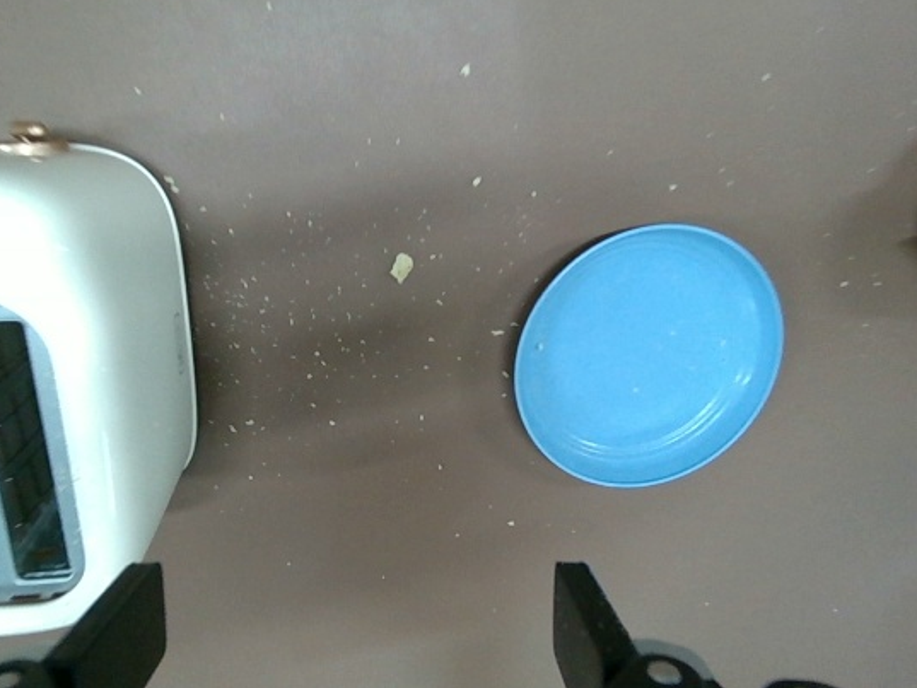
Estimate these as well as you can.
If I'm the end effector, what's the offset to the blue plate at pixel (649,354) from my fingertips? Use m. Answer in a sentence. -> Reaching the blue plate means the fingers travel 0.189 m to the right, 0.014 m up and 0.321 m forward.
